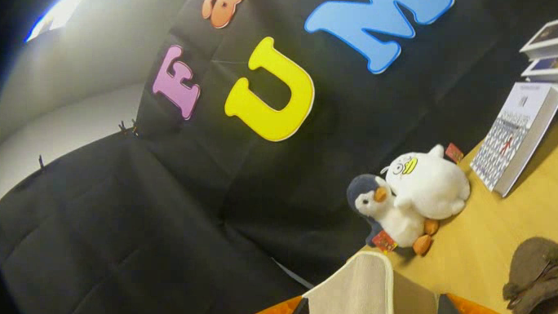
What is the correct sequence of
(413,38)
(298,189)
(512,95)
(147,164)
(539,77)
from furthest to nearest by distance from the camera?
(147,164), (298,189), (413,38), (512,95), (539,77)

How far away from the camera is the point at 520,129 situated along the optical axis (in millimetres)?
348

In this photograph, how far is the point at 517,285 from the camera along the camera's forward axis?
163mm

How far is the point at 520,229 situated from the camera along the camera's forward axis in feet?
0.893

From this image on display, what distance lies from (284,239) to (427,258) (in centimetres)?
65.3

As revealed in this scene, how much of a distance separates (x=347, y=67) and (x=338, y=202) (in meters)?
0.496

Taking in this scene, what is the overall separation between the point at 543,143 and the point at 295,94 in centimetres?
66.8

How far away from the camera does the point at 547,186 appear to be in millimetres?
263

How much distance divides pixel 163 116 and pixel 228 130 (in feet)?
1.273

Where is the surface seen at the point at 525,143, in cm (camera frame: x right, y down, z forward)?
(40.8, -4.6, 31.3)

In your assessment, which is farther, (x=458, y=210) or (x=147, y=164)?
(x=147, y=164)

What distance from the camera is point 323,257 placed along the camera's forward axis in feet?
3.242

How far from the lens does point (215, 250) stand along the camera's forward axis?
977 millimetres

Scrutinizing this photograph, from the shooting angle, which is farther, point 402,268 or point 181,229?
point 181,229

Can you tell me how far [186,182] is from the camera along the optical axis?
1145 millimetres

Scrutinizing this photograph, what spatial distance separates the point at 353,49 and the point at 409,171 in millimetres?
419

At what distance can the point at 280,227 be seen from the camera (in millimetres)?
1017

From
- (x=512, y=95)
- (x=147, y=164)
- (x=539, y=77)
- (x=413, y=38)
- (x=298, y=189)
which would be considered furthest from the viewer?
(x=147, y=164)

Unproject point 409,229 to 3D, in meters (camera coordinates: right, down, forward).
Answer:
(0.272, 0.177, 0.500)

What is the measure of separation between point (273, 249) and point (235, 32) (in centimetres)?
97.4

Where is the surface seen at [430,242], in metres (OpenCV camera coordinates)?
(0.323, 0.214, 0.486)

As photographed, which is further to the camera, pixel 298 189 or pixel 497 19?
pixel 298 189

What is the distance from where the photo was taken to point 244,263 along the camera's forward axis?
989 millimetres
